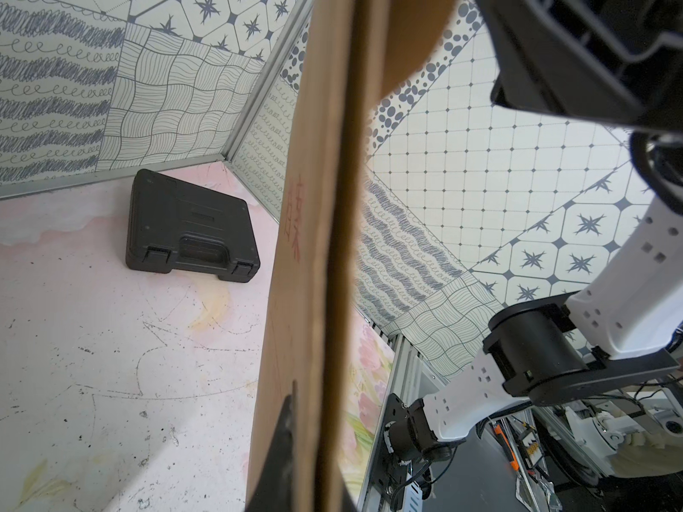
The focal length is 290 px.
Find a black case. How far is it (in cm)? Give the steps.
Pixel: (191, 226)
Edge pixels: (129, 218), (253, 232)
Span in the image = sqrt((253 - 129)^2 + (232 - 218)^2) = 125 px
Actual span: about 22.8 cm
Distance = focal length * actual span / span in the image = 290 * 22.8 / 125 = 52.9 cm
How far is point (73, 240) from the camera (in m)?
0.45
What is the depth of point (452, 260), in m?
0.72
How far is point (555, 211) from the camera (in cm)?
59.4
